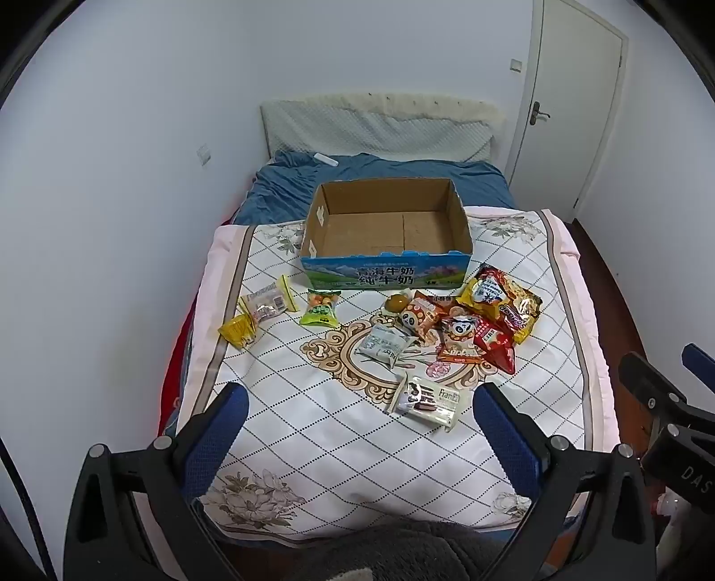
### Estimate depth: point column 390, row 347. Round it.
about 18 inches

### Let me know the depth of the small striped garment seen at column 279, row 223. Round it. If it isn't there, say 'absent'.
absent

### Range to point column 232, row 314? Round it.
about 20 inches

### Let me know the depth of the green packet seen at column 321, row 308. Round it. If it isn't there, say 'absent'.
about 21 inches

